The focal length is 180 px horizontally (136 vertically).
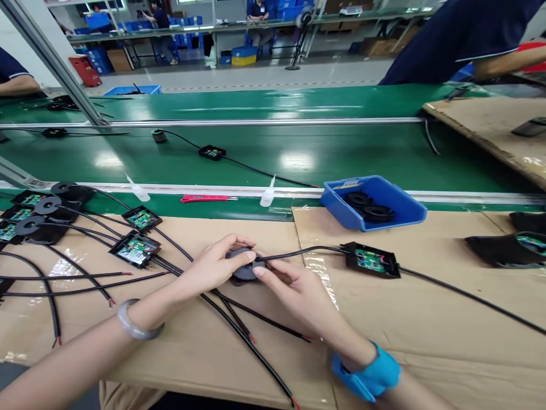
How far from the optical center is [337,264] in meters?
0.357

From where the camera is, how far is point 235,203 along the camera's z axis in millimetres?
408

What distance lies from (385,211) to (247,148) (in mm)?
1012

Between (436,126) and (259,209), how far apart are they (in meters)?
0.689

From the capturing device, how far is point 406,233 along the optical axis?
0.439 meters

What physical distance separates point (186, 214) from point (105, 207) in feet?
0.666

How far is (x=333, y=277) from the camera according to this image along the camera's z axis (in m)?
0.339

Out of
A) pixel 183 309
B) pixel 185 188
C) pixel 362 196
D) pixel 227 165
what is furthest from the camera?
pixel 227 165

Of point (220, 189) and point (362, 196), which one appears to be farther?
point (362, 196)

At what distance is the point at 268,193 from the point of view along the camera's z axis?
0.384 metres

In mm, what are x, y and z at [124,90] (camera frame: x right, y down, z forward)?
(-1033, -1109, 1028)

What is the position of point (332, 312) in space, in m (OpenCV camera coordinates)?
(0.060, 0.156, 0.229)

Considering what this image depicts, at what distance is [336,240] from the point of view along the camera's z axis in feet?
1.287

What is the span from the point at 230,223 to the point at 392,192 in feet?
1.033

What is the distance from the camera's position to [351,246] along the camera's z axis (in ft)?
1.196

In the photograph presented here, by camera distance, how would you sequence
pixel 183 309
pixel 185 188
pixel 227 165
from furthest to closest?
pixel 227 165 > pixel 185 188 > pixel 183 309

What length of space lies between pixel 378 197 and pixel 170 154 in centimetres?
58.7

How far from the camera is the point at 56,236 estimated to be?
0.797 feet

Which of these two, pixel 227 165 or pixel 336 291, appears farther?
pixel 227 165

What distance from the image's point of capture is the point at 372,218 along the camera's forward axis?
41.5cm

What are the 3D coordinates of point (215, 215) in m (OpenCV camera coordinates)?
(-0.122, 0.031, 0.372)

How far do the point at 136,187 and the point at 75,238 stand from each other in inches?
7.36
